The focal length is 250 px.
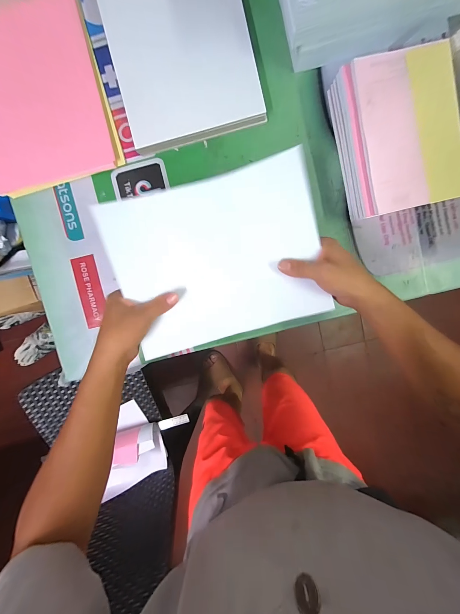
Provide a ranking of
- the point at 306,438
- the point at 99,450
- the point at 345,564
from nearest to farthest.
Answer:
the point at 345,564
the point at 99,450
the point at 306,438

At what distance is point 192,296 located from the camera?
0.345 meters

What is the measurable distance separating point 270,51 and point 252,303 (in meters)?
0.409

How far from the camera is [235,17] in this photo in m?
0.368

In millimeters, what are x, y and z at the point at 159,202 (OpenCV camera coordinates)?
(-94, -141, 333)

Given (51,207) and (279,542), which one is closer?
(279,542)

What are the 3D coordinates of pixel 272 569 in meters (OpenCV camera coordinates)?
(0.036, 0.222, 0.210)

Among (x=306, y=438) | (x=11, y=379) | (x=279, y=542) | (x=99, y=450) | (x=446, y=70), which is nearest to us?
(x=279, y=542)

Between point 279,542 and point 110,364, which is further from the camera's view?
point 110,364

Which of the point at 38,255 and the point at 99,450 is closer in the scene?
the point at 99,450

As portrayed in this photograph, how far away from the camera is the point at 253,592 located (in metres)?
0.195

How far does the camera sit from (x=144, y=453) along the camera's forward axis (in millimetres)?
730

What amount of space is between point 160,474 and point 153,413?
0.580 ft

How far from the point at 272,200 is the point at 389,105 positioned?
21.4 cm

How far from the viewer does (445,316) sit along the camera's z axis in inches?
46.85

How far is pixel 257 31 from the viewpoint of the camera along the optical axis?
39.2 cm

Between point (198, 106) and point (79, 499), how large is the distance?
589 mm

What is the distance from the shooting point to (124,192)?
42.5cm

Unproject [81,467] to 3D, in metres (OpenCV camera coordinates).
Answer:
(-0.177, 0.192, 0.295)

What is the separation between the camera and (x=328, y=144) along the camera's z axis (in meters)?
0.412

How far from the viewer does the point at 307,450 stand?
464 millimetres

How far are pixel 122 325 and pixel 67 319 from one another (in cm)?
20.9

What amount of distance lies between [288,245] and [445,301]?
1271 millimetres
